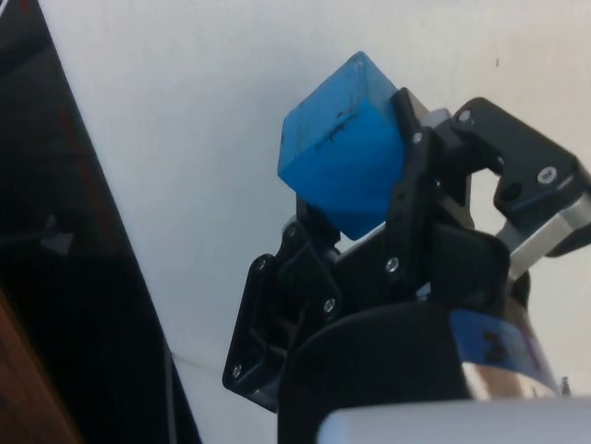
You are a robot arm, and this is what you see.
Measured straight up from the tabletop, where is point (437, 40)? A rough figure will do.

0in.

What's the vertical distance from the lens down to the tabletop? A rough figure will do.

14in.

